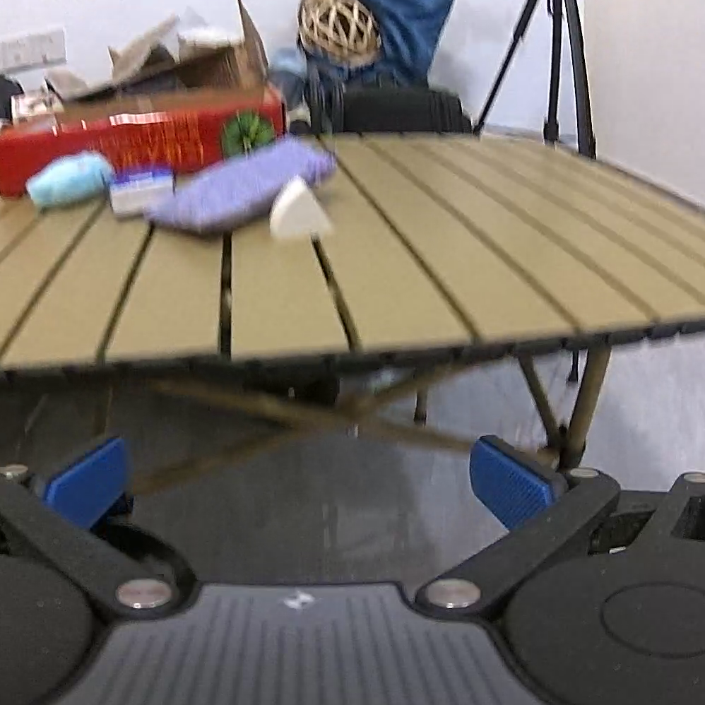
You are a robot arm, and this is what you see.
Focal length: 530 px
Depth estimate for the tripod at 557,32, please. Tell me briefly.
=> Along the camera's viewing axis, the tripod at 557,32 is 0.932 metres out.
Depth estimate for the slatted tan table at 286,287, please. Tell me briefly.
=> Along the camera's viewing axis, the slatted tan table at 286,287 is 0.289 metres out.
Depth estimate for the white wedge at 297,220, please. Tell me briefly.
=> Along the camera's viewing axis, the white wedge at 297,220 is 0.345 metres out.
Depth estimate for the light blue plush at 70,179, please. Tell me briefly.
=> Along the camera's viewing axis, the light blue plush at 70,179 is 0.440 metres out.
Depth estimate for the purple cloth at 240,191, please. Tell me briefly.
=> Along the camera's viewing axis, the purple cloth at 240,191 is 0.370 metres out.
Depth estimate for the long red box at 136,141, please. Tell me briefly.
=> Along the camera's viewing axis, the long red box at 136,141 is 0.502 metres out.
